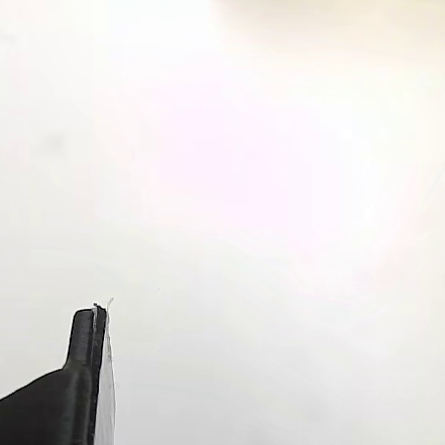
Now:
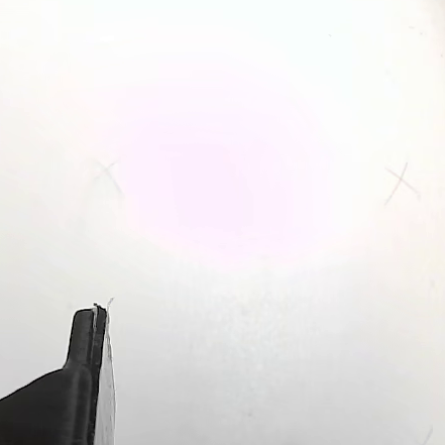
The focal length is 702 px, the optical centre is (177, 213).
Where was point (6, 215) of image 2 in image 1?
[174, 433]
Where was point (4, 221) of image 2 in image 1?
[173, 438]
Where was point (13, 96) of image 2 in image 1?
[168, 322]
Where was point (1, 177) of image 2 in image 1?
[166, 399]
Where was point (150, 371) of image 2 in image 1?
out of view
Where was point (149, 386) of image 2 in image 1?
out of view
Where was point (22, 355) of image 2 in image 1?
out of view
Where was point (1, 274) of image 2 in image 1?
out of view
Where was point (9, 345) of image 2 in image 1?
out of view
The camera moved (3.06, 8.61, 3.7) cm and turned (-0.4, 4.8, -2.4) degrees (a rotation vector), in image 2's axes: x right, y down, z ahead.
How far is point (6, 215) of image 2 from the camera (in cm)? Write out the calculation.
In image 1: (174, 433)
Lens distortion: too large to triangulate
Estimated depth ≈ 23.2 cm
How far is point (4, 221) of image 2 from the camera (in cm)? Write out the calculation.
In image 1: (173, 438)
Lens distortion: too large to triangulate
Estimated depth ≈ 23.1 cm
